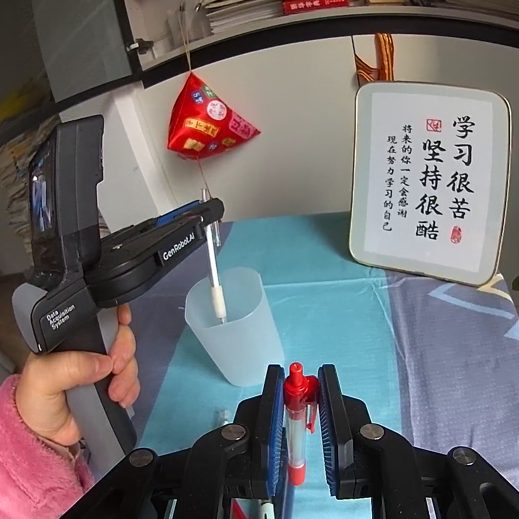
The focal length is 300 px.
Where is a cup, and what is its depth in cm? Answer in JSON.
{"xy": [236, 328], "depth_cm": 23.3}
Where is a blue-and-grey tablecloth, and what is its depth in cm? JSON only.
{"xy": [451, 353], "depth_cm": 27.7}
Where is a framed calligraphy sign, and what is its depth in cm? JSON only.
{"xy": [431, 185], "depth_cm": 31.8}
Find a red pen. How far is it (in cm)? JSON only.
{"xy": [298, 422], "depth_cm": 12.7}
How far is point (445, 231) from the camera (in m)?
0.33
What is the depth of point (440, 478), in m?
0.06
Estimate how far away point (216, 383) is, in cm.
30.1
